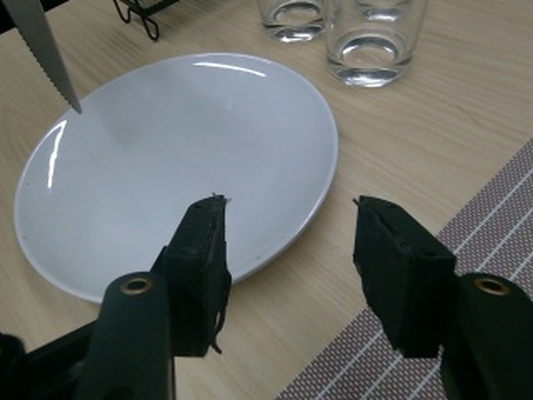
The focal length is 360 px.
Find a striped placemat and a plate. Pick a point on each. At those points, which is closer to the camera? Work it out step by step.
Striped placemat: at (528, 235), depth ≈ 18.4 cm
Plate: at (209, 124), depth ≈ 26.2 cm
Comparison: 18.4 < 26.2
Answer: striped placemat
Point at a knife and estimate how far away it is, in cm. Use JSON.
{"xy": [42, 37], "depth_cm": 17.4}
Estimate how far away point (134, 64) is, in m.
0.34
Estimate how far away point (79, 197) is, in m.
0.23
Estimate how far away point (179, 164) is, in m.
0.24
